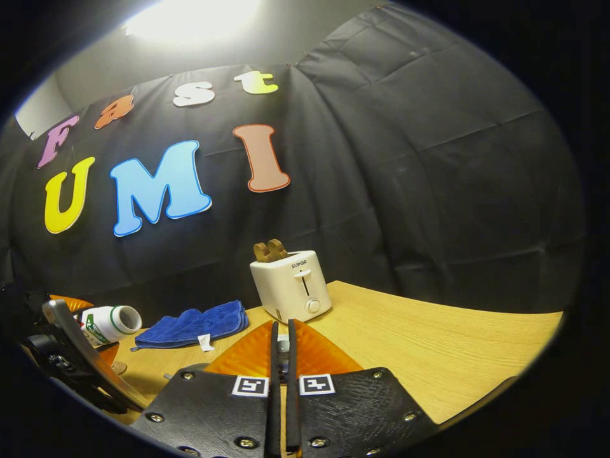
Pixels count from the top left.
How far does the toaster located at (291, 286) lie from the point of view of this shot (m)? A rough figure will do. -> The toaster located at (291, 286) has a depth from the camera of 0.41 m.
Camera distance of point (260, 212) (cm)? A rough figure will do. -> The range from the camera to point (260, 212) is 70 cm.
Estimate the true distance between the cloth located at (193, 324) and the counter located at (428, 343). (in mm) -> The real-world distance between the cloth located at (193, 324) and the counter located at (428, 343) is approximately 507 mm.
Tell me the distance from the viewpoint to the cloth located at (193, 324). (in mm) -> The camera is separated from the cloth located at (193, 324) by 398 mm.
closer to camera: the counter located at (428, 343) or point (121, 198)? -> Between the counter located at (428, 343) and point (121, 198), the lens is nearest to the counter located at (428, 343).
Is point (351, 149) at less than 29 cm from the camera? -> No.
